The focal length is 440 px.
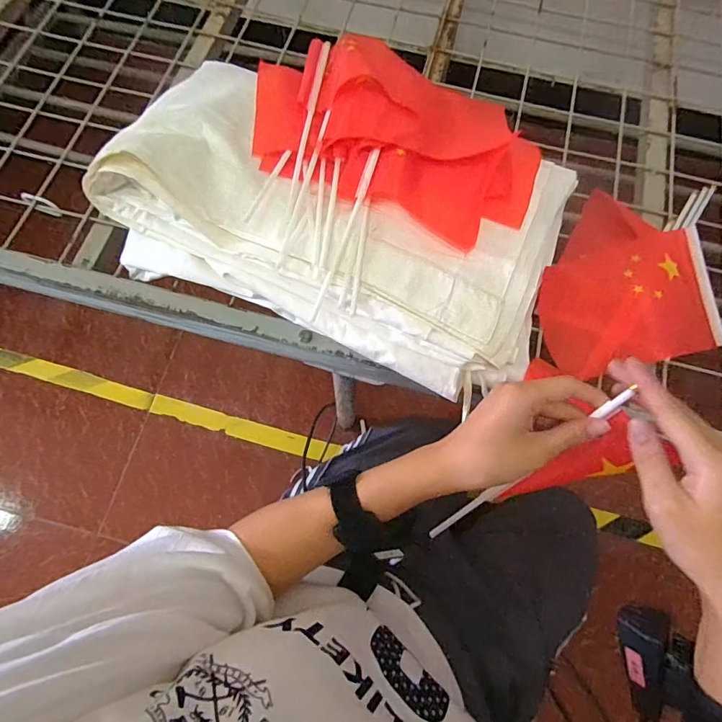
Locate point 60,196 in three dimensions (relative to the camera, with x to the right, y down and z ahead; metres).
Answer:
(-0.370, -0.202, 0.544)

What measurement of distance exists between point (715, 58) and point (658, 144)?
0.199 meters

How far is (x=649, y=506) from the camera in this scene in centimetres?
27.0

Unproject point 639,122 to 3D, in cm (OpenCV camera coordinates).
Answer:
(36.8, -31.5, 58.5)

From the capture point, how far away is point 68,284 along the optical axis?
1.528ft

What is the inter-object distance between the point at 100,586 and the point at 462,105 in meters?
0.535

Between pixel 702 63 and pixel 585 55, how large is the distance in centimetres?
16.4

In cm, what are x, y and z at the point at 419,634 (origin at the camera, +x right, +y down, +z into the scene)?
(5.3, 25.1, 40.7)

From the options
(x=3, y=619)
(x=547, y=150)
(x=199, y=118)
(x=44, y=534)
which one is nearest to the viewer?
(x=3, y=619)

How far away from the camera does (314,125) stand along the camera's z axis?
0.458 m

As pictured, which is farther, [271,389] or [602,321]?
[271,389]

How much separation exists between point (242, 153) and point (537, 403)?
14.24 inches

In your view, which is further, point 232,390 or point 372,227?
point 232,390

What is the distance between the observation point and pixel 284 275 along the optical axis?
0.399 m

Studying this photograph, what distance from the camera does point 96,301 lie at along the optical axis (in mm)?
469

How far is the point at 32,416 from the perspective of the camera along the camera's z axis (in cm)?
86.6

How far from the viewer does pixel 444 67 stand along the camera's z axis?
60.8 centimetres

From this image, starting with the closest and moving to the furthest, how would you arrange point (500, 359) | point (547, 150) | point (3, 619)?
1. point (3, 619)
2. point (500, 359)
3. point (547, 150)

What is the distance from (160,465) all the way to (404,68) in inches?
30.41

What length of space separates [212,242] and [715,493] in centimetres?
42.3

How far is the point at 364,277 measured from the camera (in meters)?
0.393

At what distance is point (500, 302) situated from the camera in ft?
1.347

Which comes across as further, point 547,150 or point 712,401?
point 547,150
